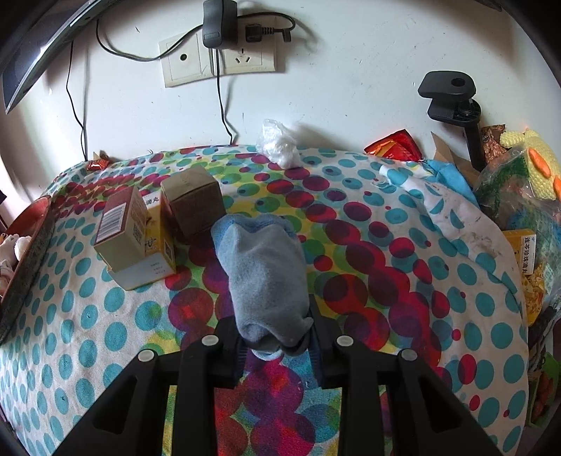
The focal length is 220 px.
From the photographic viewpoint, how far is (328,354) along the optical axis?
7.4 centimetres

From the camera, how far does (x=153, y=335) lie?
12.3cm

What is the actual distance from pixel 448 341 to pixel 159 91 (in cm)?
43.7

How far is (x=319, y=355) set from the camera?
7.4 cm

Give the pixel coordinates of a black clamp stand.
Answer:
(452, 94)

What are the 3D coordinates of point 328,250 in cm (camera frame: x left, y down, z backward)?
(-4.1, 0.6, -16.8)

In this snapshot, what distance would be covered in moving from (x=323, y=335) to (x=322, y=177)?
195mm

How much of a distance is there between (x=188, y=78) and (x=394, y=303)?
13.70 inches

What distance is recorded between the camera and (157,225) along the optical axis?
14.0cm

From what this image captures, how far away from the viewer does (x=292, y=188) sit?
0.735 feet

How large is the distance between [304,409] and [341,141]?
1.074 ft

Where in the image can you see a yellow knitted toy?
[536, 164]

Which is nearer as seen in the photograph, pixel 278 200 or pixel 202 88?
pixel 278 200

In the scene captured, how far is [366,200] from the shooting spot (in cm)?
20.8

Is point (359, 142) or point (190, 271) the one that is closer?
point (190, 271)

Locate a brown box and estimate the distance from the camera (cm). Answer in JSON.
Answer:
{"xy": [193, 203], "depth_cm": 15.2}

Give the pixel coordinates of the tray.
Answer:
[31, 228]

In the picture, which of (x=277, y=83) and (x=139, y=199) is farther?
(x=277, y=83)

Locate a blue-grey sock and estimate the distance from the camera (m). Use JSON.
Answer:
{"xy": [263, 274], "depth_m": 0.090}

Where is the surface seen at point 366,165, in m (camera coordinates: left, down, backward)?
(-0.121, -0.105, -0.259)

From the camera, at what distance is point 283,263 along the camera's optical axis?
9.7cm

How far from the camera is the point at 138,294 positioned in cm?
14.4
